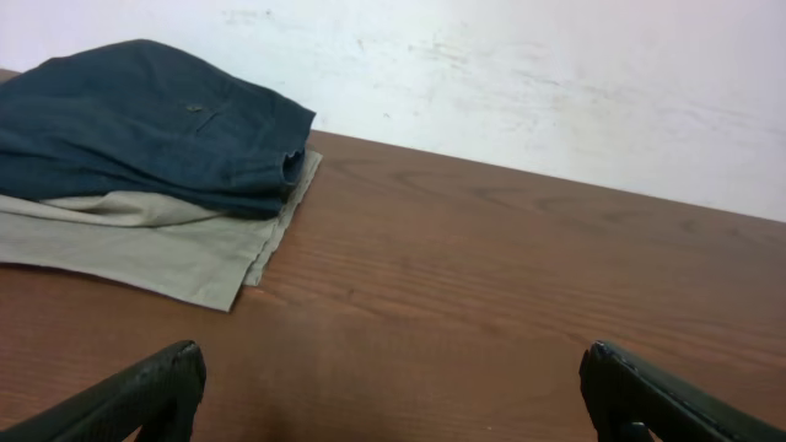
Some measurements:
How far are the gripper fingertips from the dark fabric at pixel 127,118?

about 34.1 cm

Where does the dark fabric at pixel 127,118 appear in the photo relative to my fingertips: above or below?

above

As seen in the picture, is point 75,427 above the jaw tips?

no

